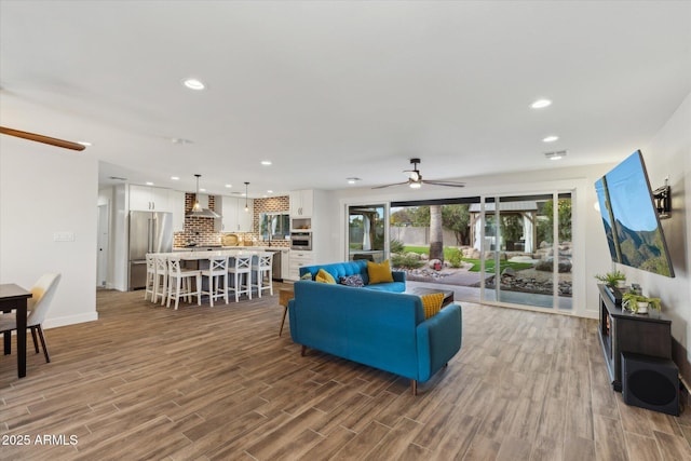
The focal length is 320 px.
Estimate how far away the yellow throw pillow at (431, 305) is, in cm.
285.4
